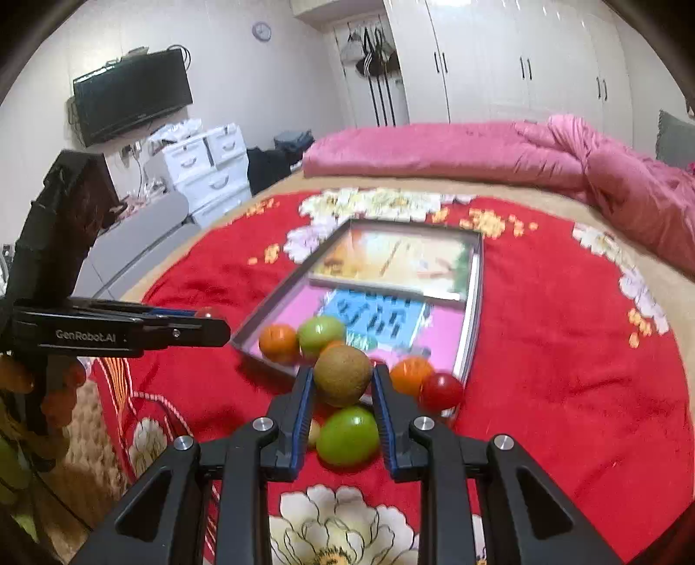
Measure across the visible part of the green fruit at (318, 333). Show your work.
True span ≈ 4.4 cm
Edge pixels: (299, 344), (340, 322)
Span in pixels = √((340 - 299)² + (344 - 322)²) = 47 px
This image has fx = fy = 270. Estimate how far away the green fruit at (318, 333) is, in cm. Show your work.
Depth = focal length · true span / span in pixels = 270 · 4.4 / 47 = 25.3 cm
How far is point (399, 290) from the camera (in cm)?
30.6
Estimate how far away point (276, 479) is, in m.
0.066
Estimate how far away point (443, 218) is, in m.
0.431
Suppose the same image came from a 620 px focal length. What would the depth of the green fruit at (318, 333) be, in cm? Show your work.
Depth = focal length · true span / span in pixels = 620 · 4.4 / 47 = 58.0 cm
